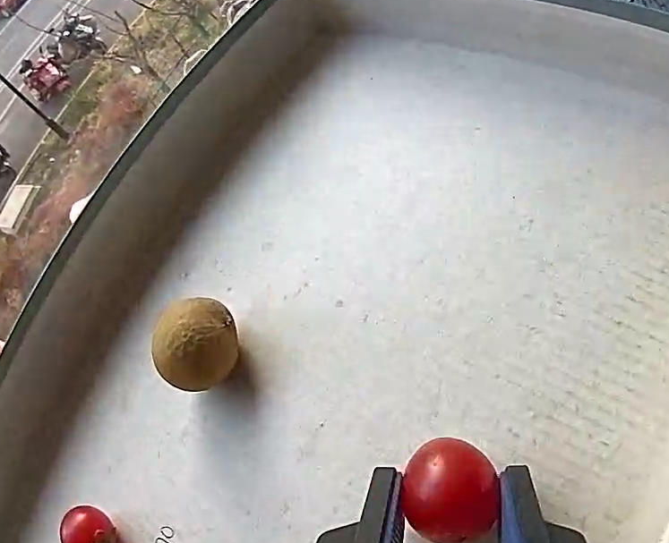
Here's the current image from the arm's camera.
Which one is farther, camera-wise: the surface at (318,94) or the surface at (553,354)? Answer: the surface at (318,94)
How far into the scene is the surface at (261,2), counting from the camera? Answer: 21.0 cm
Range to the surface at (202,268)? Answer: 19.2 cm
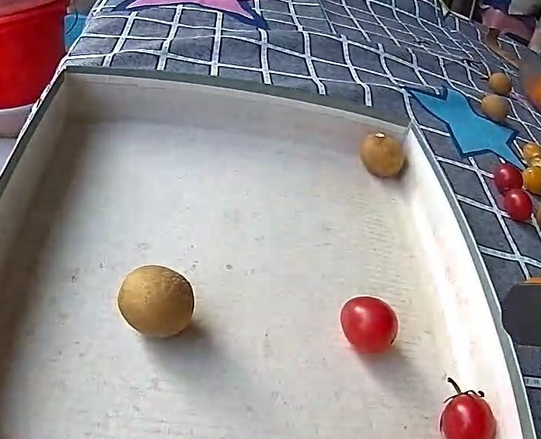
Which one is farther, camera-wise: the surface at (476,336) or the surface at (30,397)? Answer: the surface at (476,336)
How far into the scene is the surface at (482,206), counting from the camera? Answer: 30.4 cm
Range to the surface at (118,51)? Answer: 35.4 cm
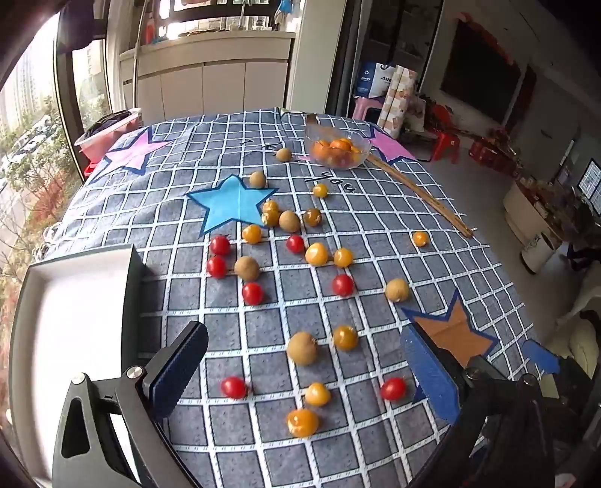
Which one is farther, camera-wise: the surface at (350,410) or the surface at (176,117)? Answer: the surface at (176,117)
How far into the scene is the surface at (302,281), counting from the camera? Answer: 24.6 cm
Range to the surface at (277,408)? Answer: 15.8 cm
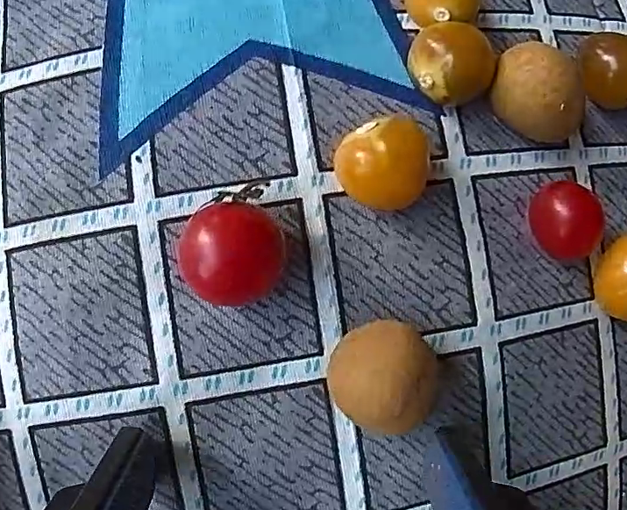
Which one is farther, camera-wise: the surface at (426,106) or the surface at (409,344)? Answer: the surface at (426,106)
How far into the scene is the surface at (458,124), counting from the camera? Answer: 13.6 cm
Range to the surface at (410,166)? Answer: 11.5 cm
